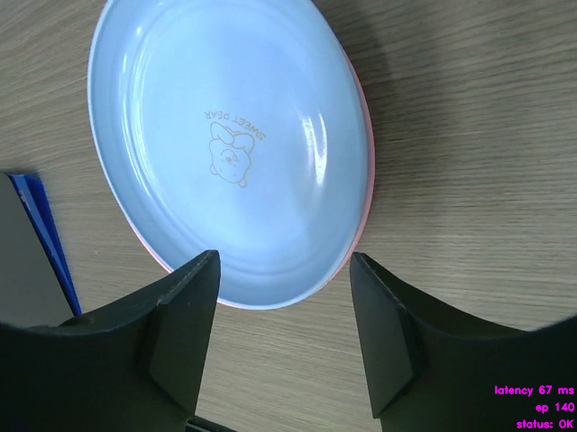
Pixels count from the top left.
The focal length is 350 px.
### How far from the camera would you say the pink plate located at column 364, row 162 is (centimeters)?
approx. 15.8 cm

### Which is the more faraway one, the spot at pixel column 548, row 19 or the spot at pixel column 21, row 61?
the spot at pixel column 21, row 61

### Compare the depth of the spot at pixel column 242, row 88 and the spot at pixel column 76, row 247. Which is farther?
the spot at pixel column 76, row 247

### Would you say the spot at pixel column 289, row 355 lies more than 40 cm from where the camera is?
no

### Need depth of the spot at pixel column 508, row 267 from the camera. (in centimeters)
approx. 17.5 cm

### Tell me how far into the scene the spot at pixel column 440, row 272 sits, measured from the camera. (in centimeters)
approx. 19.2 cm

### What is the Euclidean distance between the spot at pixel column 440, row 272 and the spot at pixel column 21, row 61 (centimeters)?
approx. 38.6 cm

